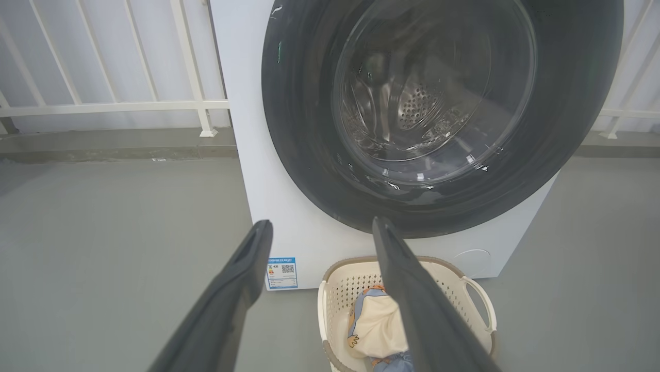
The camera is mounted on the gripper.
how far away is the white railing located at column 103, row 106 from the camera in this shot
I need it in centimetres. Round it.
92
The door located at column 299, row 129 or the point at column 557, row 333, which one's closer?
door located at column 299, row 129
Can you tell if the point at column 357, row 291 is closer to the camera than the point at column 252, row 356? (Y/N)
N
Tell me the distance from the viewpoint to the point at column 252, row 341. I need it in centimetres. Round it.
49
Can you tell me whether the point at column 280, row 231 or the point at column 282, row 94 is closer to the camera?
point at column 282, row 94
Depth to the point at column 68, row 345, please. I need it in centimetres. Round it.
46
